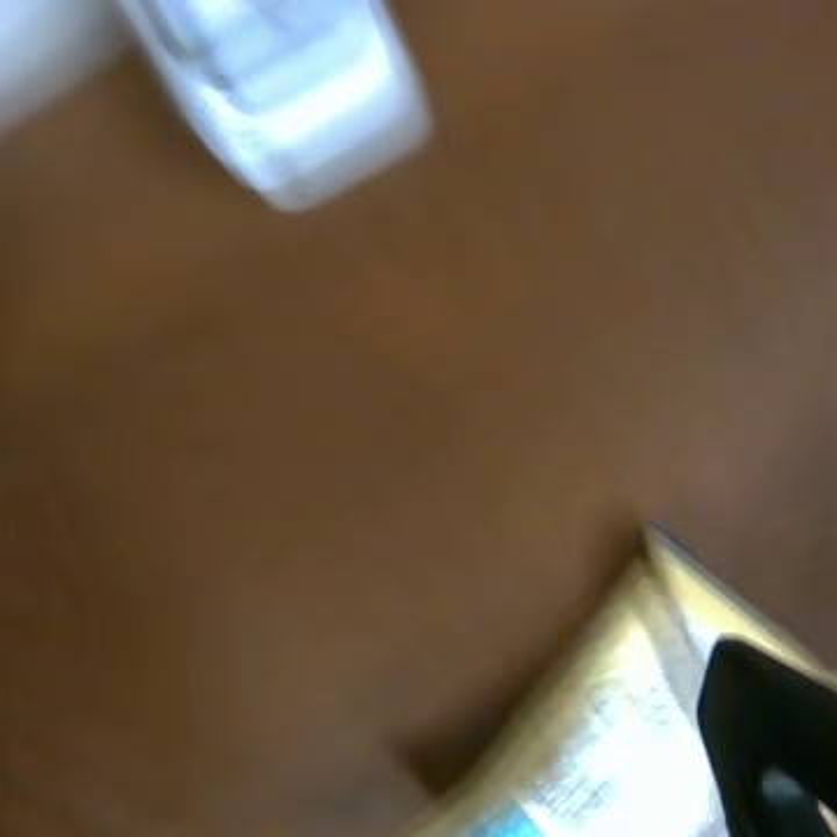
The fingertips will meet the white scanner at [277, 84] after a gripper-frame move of 2.6 cm left, 5.9 cm up and 28.5 cm forward.
